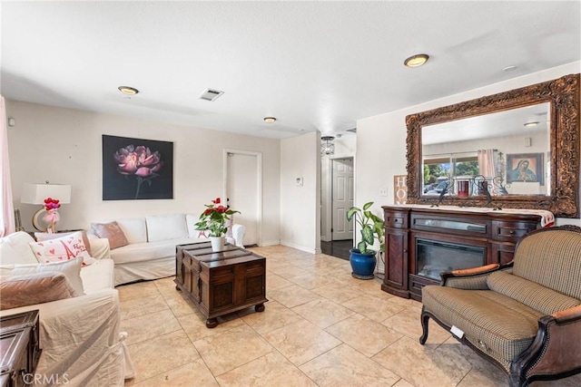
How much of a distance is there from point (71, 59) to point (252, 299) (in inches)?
110

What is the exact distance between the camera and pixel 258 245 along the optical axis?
18.3 ft

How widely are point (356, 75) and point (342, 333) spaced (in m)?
2.47

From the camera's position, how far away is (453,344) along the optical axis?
2.06 meters

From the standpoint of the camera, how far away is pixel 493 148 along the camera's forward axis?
108 inches

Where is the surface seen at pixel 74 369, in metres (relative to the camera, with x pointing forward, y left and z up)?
(1.36, 1.15, -0.94)

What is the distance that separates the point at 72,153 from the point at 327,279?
415 cm

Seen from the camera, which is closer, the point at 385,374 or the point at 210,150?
the point at 385,374

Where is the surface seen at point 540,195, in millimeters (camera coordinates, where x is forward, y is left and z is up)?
(2436, -2402, -17)

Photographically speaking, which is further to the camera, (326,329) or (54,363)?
(326,329)

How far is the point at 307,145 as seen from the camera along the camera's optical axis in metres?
5.20

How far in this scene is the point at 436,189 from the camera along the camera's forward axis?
3.22m

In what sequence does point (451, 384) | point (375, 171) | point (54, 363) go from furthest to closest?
point (375, 171)
point (451, 384)
point (54, 363)

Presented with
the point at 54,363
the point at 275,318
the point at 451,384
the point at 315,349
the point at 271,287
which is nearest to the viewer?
the point at 54,363

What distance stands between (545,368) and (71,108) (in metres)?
5.58

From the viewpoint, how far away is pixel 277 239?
19.2ft

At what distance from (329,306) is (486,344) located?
4.75ft

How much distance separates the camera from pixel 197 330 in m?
2.27

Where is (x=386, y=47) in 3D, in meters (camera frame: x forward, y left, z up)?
(2.06, -0.78, 1.19)

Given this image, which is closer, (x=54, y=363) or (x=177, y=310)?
(x=54, y=363)

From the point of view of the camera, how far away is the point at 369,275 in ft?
11.9

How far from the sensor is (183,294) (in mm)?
2994

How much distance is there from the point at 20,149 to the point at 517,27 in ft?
18.1
